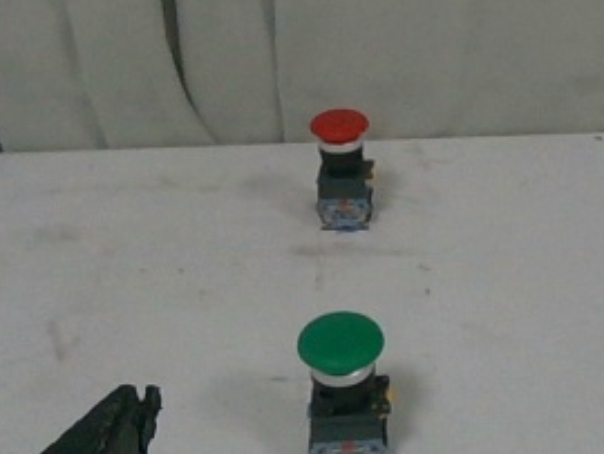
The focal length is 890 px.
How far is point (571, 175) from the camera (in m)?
0.659
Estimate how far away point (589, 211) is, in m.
0.617
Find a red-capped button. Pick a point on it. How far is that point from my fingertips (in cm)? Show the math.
Where the fingertips would meet: at (476, 389), depth ≈ 10.0 cm
Red-capped button: at (343, 124), depth ≈ 58.0 cm
Forward = object depth - fingertip depth = 58.0 - 10.0 = 48.0 cm
Right of the fingertips ≈ -4.9 cm
Down from the fingertips ≈ -6.5 cm
Total distance = sqrt(forward^2 + right^2 + down^2) = sqrt(48.0^2 + (-4.9)^2 + (-6.5)^2) = 48.7 cm
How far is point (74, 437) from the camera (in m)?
0.087
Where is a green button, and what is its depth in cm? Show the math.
Location: (338, 345)
Edges: (298, 343), (383, 343)
Size in pixels = 383 - 298 = 85 px
True size ≈ 3.8 cm
Distance = focal length * true size / size in pixels = 890 * 3.8 / 85 = 39.8 cm
